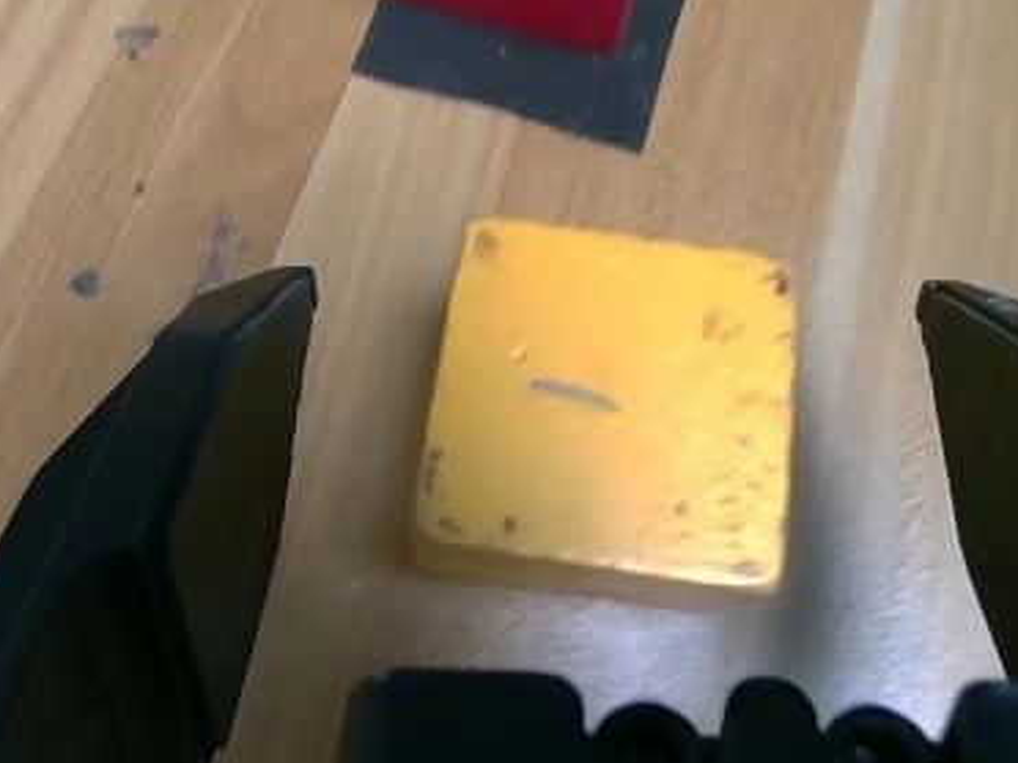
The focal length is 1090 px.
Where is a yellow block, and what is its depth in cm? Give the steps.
Location: (613, 396)
Opposite edges: (438, 393), (790, 432)
Span in the image = √((790 - 438)² + (432 - 393)²) = 354 px
Real span ≈ 3.8 cm
Distance from the camera = focal length × real span / span in the image = 1090 × 3.8 / 354 = 11.7 cm
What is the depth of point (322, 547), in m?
0.145
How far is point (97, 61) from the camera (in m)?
0.171
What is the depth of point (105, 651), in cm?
7.5
